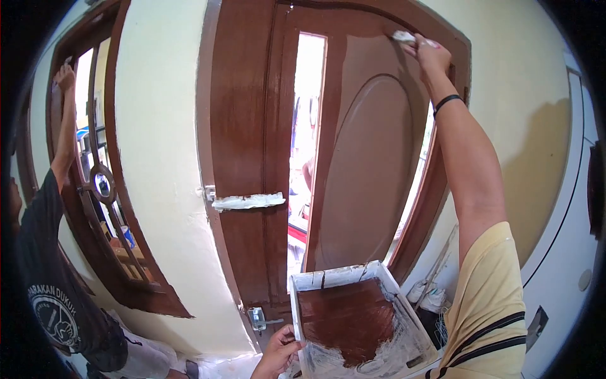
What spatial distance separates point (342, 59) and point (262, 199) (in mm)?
342

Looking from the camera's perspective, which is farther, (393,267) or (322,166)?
(393,267)

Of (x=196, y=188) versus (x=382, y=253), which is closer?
(x=196, y=188)

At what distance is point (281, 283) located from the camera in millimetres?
589

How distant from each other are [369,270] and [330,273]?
0.126 metres

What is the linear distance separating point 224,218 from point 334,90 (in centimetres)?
36.6

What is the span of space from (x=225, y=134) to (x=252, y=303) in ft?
1.807

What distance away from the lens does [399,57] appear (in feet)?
1.185

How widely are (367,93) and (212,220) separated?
48.9cm

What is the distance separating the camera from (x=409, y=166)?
1.702ft

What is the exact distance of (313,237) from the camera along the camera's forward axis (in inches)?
20.75

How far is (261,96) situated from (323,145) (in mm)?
168

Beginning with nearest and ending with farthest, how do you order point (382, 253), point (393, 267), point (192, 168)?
point (192, 168) → point (382, 253) → point (393, 267)

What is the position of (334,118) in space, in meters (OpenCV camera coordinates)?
(0.059, -0.151, 0.391)

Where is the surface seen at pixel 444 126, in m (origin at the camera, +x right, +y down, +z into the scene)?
(0.206, -0.094, 0.226)

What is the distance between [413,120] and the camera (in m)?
0.457

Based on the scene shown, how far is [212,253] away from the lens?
504 mm

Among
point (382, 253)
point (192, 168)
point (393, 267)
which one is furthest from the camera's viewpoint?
point (393, 267)

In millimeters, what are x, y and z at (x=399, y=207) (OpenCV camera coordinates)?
(304, 59, 586)

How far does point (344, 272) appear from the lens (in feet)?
1.698

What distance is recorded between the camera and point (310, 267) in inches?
23.06

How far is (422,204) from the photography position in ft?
2.065
